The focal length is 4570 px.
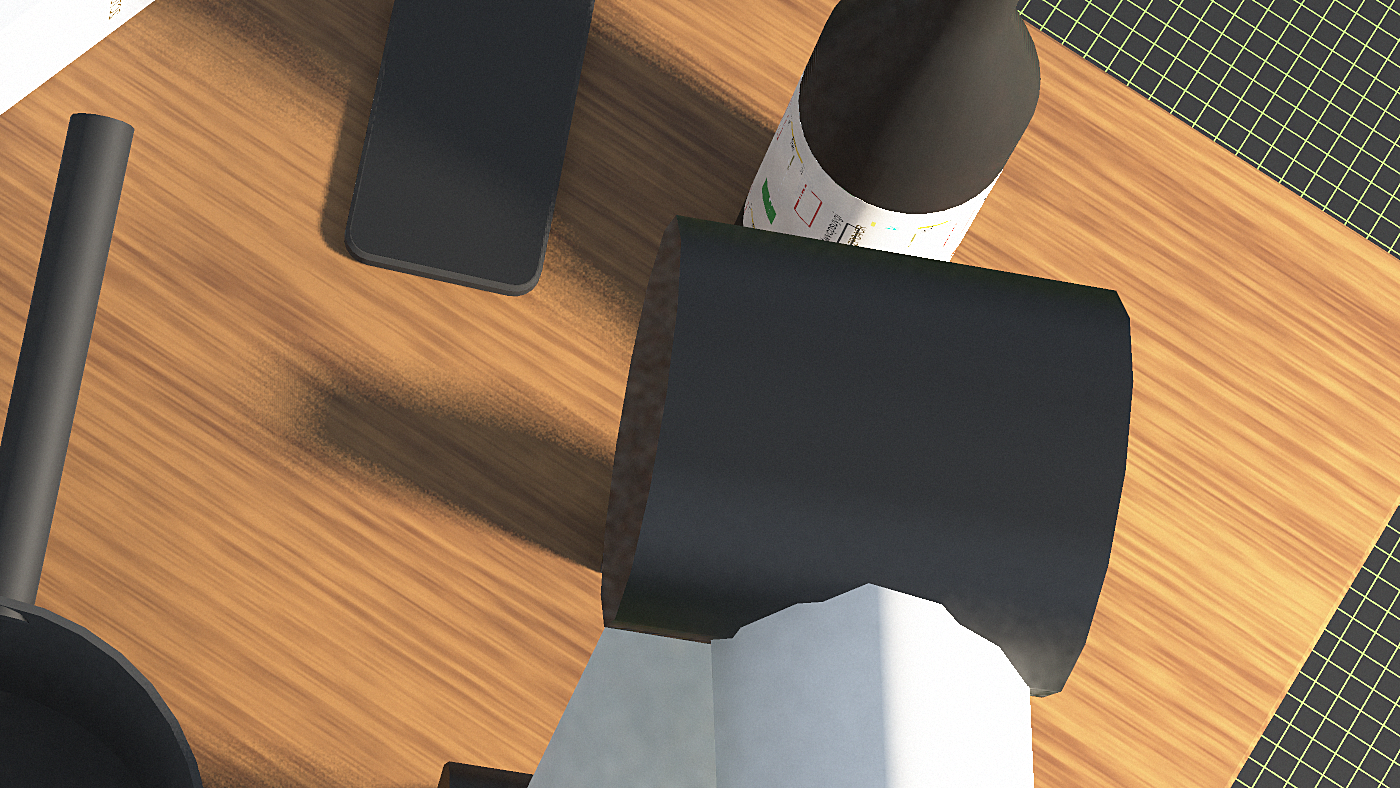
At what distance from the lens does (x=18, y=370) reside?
5.010ft

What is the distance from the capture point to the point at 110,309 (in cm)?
164.8

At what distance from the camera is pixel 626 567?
103.1 centimetres

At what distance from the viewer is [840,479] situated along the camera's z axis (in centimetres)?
101.3

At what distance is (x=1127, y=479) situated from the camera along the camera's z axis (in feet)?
5.547

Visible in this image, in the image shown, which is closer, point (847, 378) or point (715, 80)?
point (847, 378)

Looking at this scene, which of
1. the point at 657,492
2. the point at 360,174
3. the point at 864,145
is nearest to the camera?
the point at 657,492

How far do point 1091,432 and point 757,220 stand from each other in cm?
61.8

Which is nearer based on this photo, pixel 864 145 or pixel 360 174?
pixel 864 145

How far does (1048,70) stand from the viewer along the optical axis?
5.717 feet

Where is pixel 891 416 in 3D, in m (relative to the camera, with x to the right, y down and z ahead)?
(0.043, 0.005, 1.015)

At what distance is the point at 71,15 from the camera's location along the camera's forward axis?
5.368 ft

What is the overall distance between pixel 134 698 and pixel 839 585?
1.798 feet

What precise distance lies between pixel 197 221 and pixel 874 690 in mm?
693

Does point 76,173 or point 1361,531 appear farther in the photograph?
point 1361,531

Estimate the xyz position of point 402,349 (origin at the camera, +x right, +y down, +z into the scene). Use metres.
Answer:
(-0.108, -0.016, 1.661)

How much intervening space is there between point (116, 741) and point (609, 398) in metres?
0.225

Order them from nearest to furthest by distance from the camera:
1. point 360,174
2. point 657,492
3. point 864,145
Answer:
1. point 657,492
2. point 864,145
3. point 360,174

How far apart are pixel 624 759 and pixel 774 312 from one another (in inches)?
9.00

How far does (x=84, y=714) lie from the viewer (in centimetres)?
157.7

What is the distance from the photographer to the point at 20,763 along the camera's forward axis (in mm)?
1582

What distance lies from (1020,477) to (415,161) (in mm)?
692

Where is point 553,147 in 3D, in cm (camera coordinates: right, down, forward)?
(-5.4, -9.1, 168.9)
